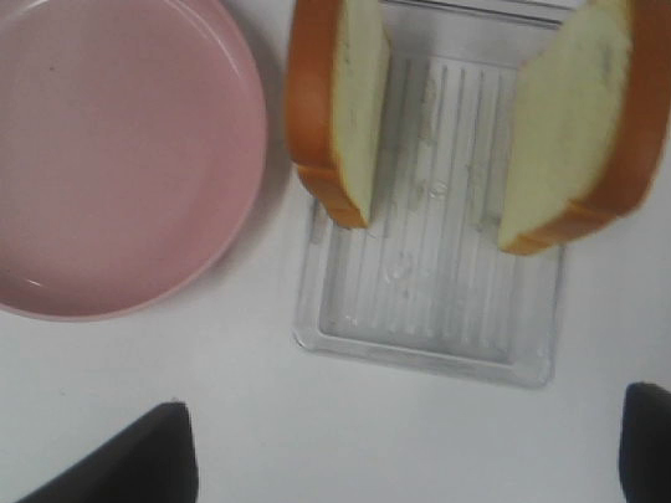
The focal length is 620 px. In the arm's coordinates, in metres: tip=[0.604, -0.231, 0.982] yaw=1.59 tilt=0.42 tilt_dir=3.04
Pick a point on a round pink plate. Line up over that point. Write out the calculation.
Round pink plate: at (133, 106)
Where the gripper would land: (365, 352)
Offset right in the image: about -0.130 m
Offset up in the image: about 0.139 m
Image right, in the arm's axes = (cos(yaw), sin(yaw)) = (cos(1.59), sin(1.59)) = (-0.019, 1.000)
Image up, in the arm's axes = (-sin(yaw), cos(yaw)) = (-1.000, -0.019)
Move = offset right * image right + offset up * image up = -0.130 * (-0.019, 1.000) + 0.139 * (-1.000, -0.019) = (-0.137, -0.133) m
New position = tip + move = (0.604, -0.231) + (-0.137, -0.133) = (0.467, -0.364) m
Length of the move = sqrt((-0.137)^2 + (-0.133)^2) = 0.191 m
Lined up already (within 0.02 m)? 0.191 >= 0.02, so no
